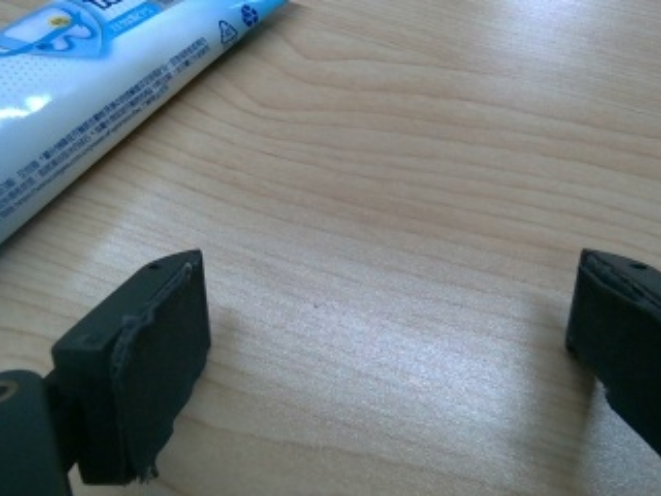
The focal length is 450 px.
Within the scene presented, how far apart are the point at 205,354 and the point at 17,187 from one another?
0.198 feet

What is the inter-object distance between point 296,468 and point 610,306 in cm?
6.7

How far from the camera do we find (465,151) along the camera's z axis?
5.03 inches

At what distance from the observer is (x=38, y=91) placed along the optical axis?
0.110m

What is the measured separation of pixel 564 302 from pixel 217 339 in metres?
0.083

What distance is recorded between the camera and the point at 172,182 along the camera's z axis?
0.127 m

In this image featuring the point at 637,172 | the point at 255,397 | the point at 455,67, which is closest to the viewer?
the point at 255,397

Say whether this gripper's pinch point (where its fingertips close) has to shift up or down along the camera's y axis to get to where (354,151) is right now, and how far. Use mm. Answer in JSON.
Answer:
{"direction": "up", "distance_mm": 36}

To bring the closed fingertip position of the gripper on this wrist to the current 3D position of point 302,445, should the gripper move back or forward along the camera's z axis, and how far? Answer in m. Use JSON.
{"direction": "back", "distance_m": 0.018}

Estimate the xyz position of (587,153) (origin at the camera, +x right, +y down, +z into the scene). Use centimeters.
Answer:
(7.4, -2.7, 12.6)

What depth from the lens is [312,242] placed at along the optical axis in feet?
0.381

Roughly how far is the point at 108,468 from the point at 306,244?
0.066 m

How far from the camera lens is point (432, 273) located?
11.0 centimetres

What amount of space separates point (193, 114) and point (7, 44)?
47 mm

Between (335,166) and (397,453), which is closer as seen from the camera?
(397,453)

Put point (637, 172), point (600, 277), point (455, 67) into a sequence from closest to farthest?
point (600, 277) < point (637, 172) < point (455, 67)

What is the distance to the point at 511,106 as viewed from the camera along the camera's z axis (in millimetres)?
135

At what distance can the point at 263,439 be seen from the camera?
9.4 centimetres

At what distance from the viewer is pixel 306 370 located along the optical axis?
3.96 inches

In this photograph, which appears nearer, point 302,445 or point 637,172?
point 302,445

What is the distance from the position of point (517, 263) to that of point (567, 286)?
13 millimetres

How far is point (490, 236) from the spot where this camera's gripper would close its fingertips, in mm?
31

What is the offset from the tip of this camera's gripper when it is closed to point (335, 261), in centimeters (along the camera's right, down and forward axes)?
(-1.2, -0.5, 0.1)

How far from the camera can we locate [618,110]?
133 millimetres

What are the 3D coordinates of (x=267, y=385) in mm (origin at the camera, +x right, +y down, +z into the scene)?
(-14, 30, 100)

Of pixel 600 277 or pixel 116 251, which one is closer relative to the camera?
pixel 600 277

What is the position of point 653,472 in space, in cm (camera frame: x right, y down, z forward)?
(6.6, 4.6, 8.8)
